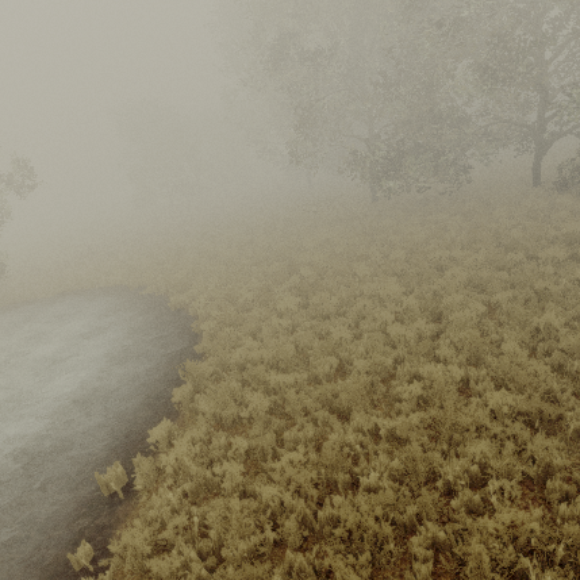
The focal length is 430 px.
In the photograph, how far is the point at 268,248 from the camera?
2046 cm

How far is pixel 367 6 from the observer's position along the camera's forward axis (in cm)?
2354

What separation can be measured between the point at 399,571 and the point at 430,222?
16.9 meters

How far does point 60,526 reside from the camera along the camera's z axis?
631cm

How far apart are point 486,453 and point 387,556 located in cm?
212

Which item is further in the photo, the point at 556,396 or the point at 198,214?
the point at 198,214

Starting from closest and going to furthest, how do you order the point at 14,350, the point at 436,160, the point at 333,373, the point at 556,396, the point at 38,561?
1. the point at 38,561
2. the point at 556,396
3. the point at 333,373
4. the point at 14,350
5. the point at 436,160

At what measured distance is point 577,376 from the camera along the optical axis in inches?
318

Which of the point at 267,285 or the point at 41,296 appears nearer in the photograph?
the point at 267,285

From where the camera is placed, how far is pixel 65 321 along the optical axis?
1618 centimetres

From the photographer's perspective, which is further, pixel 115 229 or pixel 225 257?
pixel 115 229

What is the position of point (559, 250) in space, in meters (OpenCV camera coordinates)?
(7.39, -1.12, 12.82)

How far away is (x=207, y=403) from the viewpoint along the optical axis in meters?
8.11

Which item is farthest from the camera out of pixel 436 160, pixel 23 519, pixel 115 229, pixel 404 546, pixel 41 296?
pixel 115 229

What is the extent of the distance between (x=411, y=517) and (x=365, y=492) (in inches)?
23.3

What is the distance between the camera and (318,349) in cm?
938

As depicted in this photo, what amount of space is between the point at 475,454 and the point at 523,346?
3.63m

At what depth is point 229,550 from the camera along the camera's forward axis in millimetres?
5125

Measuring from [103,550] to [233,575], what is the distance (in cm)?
212

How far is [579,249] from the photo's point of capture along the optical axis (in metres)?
12.9

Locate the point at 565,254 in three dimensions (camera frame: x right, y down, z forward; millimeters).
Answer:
(7443, -988, 12613)
